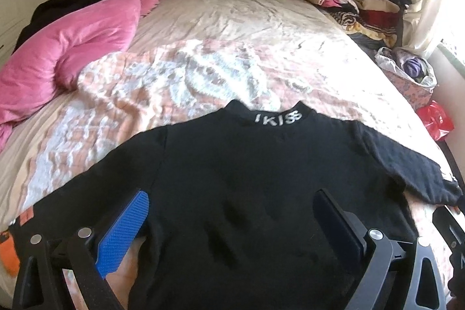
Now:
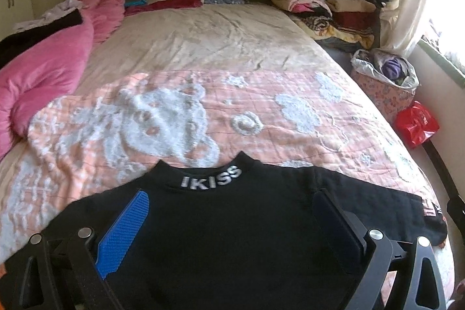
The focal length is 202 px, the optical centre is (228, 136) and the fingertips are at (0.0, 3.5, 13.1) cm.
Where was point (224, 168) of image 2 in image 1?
[289, 111]
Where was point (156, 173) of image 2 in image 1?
[231, 108]
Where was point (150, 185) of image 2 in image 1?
[226, 117]
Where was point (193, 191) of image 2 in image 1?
[264, 126]
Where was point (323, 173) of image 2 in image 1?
[363, 127]
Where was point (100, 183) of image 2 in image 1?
[168, 119]
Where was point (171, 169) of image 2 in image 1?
[244, 107]
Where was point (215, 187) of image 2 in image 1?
[282, 124]
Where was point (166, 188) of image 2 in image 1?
[241, 121]
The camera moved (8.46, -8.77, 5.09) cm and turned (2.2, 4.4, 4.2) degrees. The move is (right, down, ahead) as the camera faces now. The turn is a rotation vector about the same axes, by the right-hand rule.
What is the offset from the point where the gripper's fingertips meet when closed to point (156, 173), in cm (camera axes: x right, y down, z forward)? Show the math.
In image 1: (231, 108)
Lens distortion: too large to triangulate
Depth ≈ 28.4 cm
Right of the camera ≈ -10.9 cm
Down from the camera ≈ 5.5 cm
From the fingertips = (right, down, depth) - fingertips = (-10.9, 5.5, 28.4) - (0.0, 3.5, 13.1) = (-10.9, 2.0, 15.3) cm
Between the fingers? no
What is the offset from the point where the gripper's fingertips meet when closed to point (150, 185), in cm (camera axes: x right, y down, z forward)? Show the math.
In image 1: (226, 117)
Lens distortion: too large to triangulate
Depth ≈ 27.3 cm
Right of the camera ≈ -11.5 cm
Down from the camera ≈ 7.1 cm
From the fingertips = (right, down, depth) - fingertips = (-11.5, 7.1, 27.3) - (0.0, 3.5, 13.1) = (-11.5, 3.6, 14.2) cm
Between the fingers? no
